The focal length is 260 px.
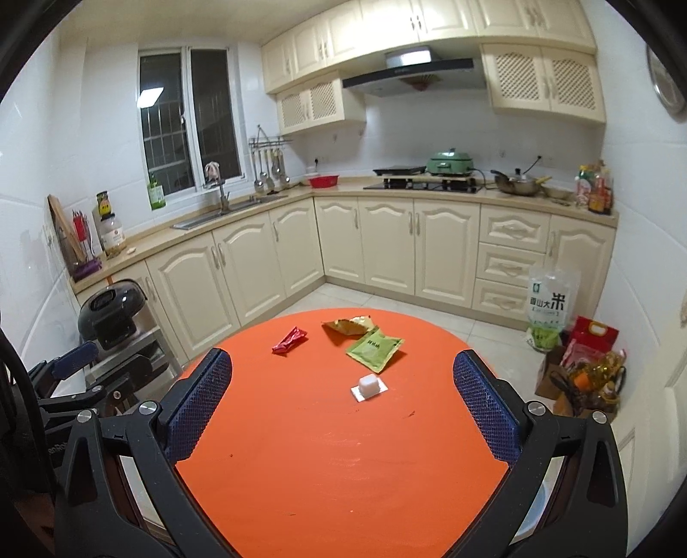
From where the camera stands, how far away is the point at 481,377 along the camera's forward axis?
8.8 cm

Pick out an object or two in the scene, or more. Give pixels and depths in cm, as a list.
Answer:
- crumpled red wrapper (290,340): 50.2 cm
- round orange table (344,472): 25.7 cm
- torn golden-brown packet (349,325): 50.2 cm
- flat green sachet (375,347): 44.6 cm

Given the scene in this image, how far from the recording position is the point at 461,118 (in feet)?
4.994

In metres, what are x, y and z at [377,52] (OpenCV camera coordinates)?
(0.254, -1.531, 1.304)

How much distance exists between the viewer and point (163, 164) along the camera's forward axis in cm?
159.1

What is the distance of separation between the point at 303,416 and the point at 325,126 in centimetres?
230.4

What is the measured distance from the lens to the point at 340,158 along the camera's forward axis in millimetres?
2306

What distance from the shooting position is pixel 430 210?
4.814 feet

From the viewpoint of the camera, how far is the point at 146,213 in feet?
4.865

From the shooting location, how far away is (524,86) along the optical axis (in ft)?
3.097

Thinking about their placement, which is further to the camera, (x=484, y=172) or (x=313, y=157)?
(x=313, y=157)

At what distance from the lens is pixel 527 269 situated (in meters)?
1.218

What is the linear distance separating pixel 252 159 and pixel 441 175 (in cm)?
161.3

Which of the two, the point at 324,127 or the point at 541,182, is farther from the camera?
the point at 324,127

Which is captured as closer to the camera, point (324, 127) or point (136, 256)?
point (136, 256)

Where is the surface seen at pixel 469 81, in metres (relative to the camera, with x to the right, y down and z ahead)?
(0.847, -1.277, 1.217)

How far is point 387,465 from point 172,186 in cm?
219.2

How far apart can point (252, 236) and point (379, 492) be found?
1616 mm
